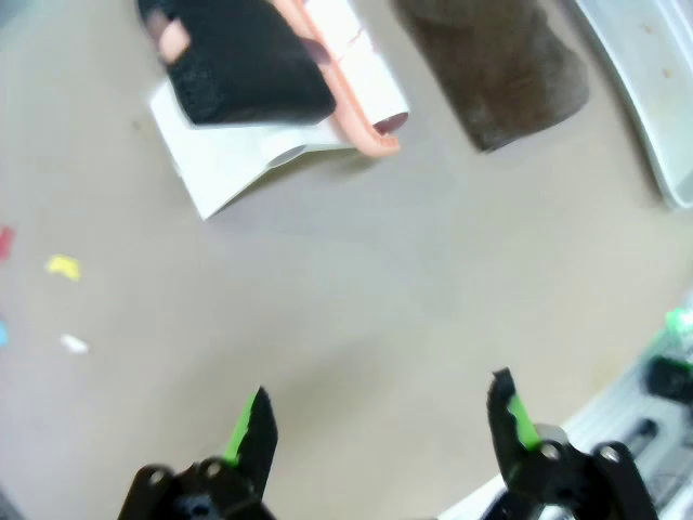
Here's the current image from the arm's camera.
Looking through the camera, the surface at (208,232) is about 26.8 centimetres away.
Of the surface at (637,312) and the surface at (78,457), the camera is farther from the surface at (637,312).
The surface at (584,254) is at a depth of 33.4 centimetres.
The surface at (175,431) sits 26.5 centimetres from the camera.
